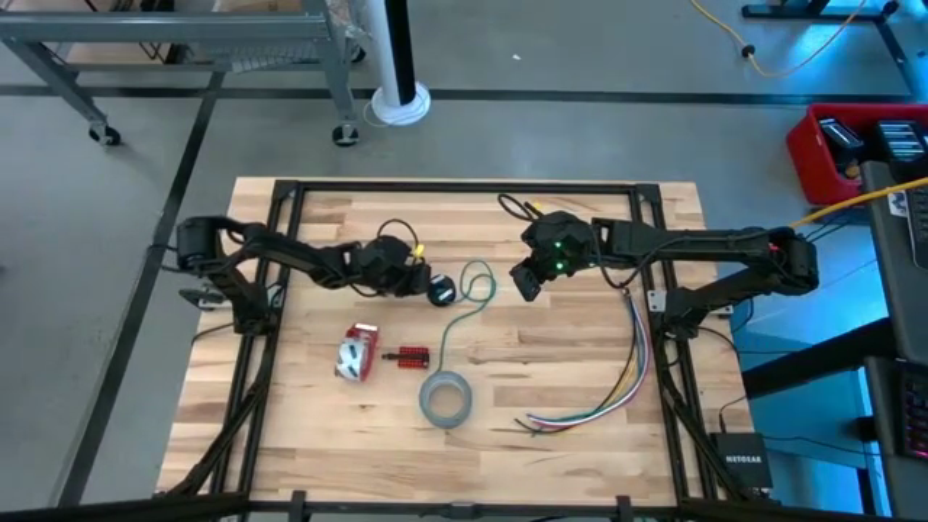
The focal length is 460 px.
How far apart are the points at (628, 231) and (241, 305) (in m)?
0.725
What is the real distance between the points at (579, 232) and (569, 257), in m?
0.076
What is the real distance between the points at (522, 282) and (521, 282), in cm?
0.3
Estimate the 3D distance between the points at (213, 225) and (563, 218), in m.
0.558
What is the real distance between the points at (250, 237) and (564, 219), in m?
0.506
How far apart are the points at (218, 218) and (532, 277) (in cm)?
53.4
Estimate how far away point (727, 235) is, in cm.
69.5
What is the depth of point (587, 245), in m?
0.768
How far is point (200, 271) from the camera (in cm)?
70.8
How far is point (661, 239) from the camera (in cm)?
73.2
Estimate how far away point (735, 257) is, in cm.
69.3
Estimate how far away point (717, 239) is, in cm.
69.8
